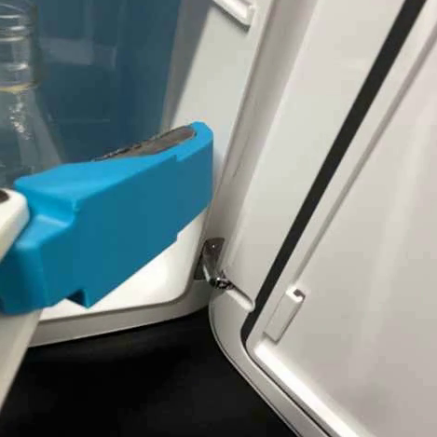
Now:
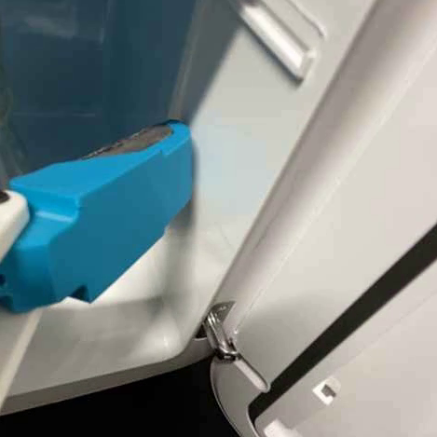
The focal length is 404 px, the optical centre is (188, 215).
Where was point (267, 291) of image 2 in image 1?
[245, 214]
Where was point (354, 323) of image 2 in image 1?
[307, 219]
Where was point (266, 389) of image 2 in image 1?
[252, 308]
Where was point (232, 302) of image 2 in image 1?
[222, 239]
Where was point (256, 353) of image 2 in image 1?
[242, 277]
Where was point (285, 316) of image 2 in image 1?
[259, 232]
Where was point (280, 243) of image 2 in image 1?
[250, 168]
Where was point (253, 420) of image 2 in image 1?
[245, 342]
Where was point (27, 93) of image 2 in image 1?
[49, 100]
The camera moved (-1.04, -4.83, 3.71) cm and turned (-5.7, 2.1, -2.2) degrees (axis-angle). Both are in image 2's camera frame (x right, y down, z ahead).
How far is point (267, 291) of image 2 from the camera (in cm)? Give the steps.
Match in image 1: (245, 214)
Lens distortion: small
Corrected for the turn = (245, 214) rotated by (5.7, -2.1, 2.2) degrees = (231, 176)
Parallax in y = 176 - 291 = -115 px
Pixels from centre = 176 - 215 = -39 px
Depth = (focal length * move down - pixels from centre * move ahead) / parallax = (404 * (-4.83) - (-39) * 3.71) / (-115) = (-1951.32 - (-144.69)) / (-115) = -1806.63 / (-115) = 15.7 cm
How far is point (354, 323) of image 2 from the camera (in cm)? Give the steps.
Match in image 1: (307, 219)
Lens distortion: small
Corrected for the turn = (307, 219) rotated by (5.7, -2.1, 2.2) degrees = (292, 183)
Parallax in y = 183 - 323 = -140 px
Pixels from centre = 183 - 215 = -32 px
Depth = (focal length * move down - pixels from centre * move ahead) / parallax = (404 * (-4.83) - (-32) * 3.71) / (-140) = (-1951.32 - (-118.72)) / (-140) = -1832.6 / (-140) = 13.1 cm
